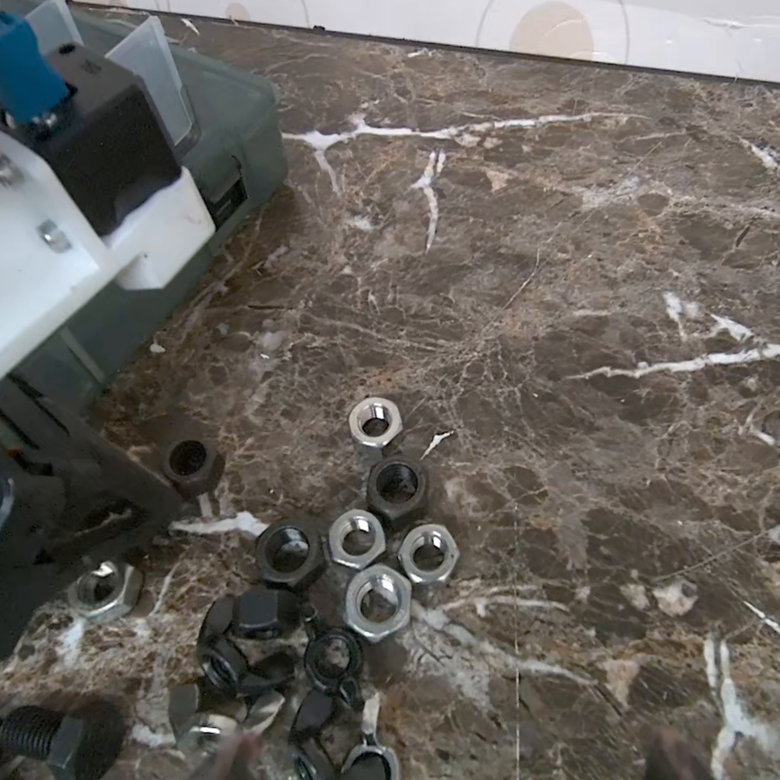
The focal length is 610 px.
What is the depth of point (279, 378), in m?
0.27
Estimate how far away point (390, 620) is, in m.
0.21
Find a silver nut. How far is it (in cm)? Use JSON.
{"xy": [379, 584], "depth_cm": 22.5}
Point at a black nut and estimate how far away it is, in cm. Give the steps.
Pixel: (397, 483)
Opposite edges: (397, 456), (397, 531)
Apparent size = 531 - 456 = 75 px
True size ≈ 2.8 cm
Depth = focal length * true size / apparent size = 610 * 2.8 / 75 = 22.8 cm
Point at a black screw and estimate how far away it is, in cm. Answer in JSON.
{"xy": [74, 741], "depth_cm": 18.6}
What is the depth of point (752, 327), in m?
0.29
